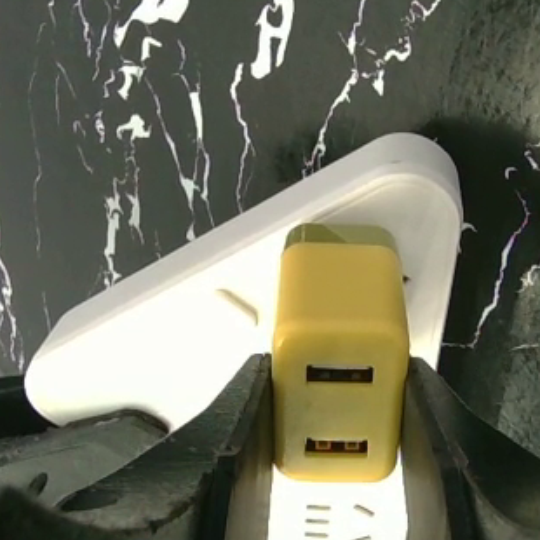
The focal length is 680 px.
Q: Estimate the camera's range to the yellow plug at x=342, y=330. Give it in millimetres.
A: 125
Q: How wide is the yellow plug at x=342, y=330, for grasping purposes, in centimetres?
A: 2.5
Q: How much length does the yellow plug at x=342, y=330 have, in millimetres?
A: 56
